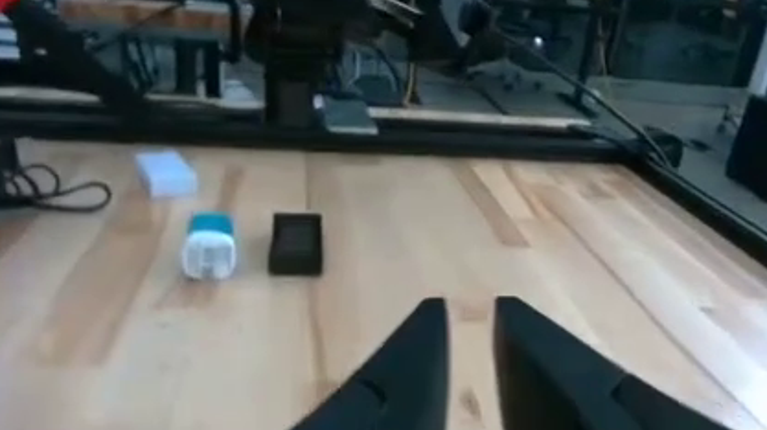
Left of the end effector or right of it, where's the small black cube at [295, 245]? left
whats the distance to the blue-and-white plug at [210, 245] from the gripper fingers
Report lengths in mm. Digits only. 282
Work out how far the small black cube at [295, 245] is from the camera's viewpoint. Report lengths in mm. Digits only. 388
